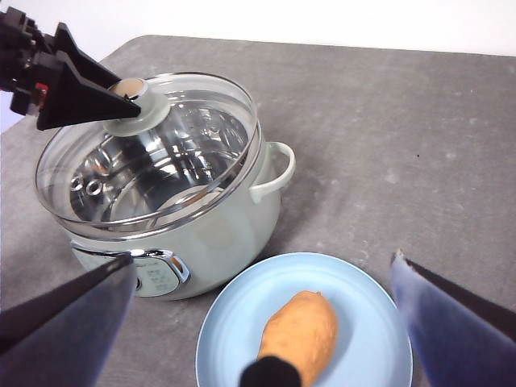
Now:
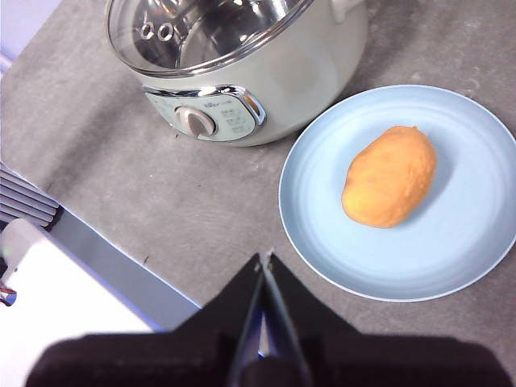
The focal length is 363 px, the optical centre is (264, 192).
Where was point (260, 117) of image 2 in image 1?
[184, 276]
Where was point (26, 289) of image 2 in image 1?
out of view
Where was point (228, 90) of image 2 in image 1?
[156, 254]
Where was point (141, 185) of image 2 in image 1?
hidden
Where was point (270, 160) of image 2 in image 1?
[190, 314]
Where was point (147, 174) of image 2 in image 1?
hidden
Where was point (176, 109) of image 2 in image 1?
[101, 266]
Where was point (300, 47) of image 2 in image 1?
[224, 221]
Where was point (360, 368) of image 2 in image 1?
on the gripper
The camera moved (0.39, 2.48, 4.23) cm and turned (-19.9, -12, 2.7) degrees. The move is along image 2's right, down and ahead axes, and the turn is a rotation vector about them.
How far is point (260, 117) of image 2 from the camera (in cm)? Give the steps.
Same point in image 1: (184, 276)
Lens distortion: small
With the camera's turn undone = (184, 276) rotated by (19.9, 12, -2.7) degrees = (264, 149)
Disparity in y = 149 - 117 = 32 px
Pixels from centre = 149 - 192 = -43 px
Depth = (focal length * move down - pixels from centre * move ahead) / disparity = (363 * 2.48 - (-43) * 4.23) / 32 = (900.24 - (-181.89)) / 32 = 1082.13 / 32 = 33.8 cm
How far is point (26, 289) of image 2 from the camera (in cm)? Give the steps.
Same point in image 1: out of view, so can't triangulate
Estimated depth ≈ 45.1 cm
